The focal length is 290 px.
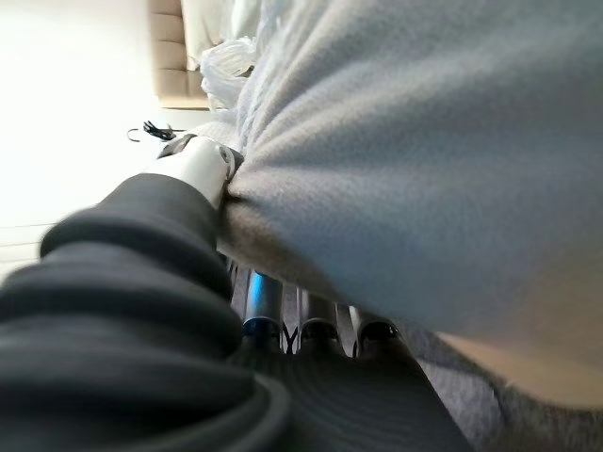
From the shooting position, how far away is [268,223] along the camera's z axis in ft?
0.26

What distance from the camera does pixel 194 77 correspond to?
198.4 centimetres

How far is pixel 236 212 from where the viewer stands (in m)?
0.09

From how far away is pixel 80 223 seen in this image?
0.182ft
